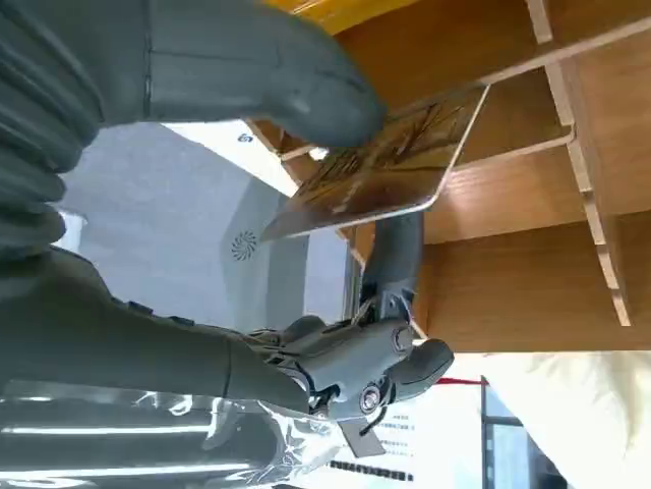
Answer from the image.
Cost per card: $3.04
Operator: Using depth, how far is pixel [446, 51] from the golden-brown patterned card at [386, 169]?
Robot: 4.8 cm
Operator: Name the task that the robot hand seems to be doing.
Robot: Handling a card near wooden shelving
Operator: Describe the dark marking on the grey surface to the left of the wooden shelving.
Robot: It is a round pattern of dark marks radiating out from a centre.
Operator: Tell me which of pixel [538, 213] and pixel [589, 395] sits nearer to the lens.
Robot: Pixel [538, 213]
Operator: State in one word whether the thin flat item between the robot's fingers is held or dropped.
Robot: Held
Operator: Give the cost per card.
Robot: $3.04 per card
Operator: Along the viewing direction, how far away is the golden-brown patterned card at [386, 169]?
Robot: 11.2 cm
